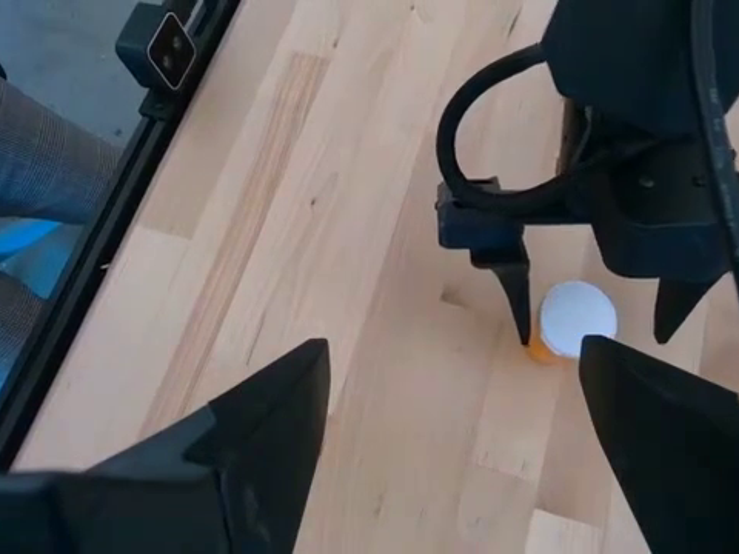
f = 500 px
I'd like to know which is nearer the camera: pixel (377, 494) or pixel (693, 487). Pixel (693, 487), it seems.
I'd like to know which is nearer the camera: pixel (462, 77) or pixel (631, 487). Pixel (631, 487), it seems.
I'd like to know which is nearer the camera: pixel (535, 336) or pixel (267, 434). Pixel (267, 434), it seems.
please estimate depth for pixel (575, 256)
In mm, please. Approximately 357 millimetres.
how far pixel (575, 256) from pixel (631, 487)
In mm, please. About 295 millimetres.
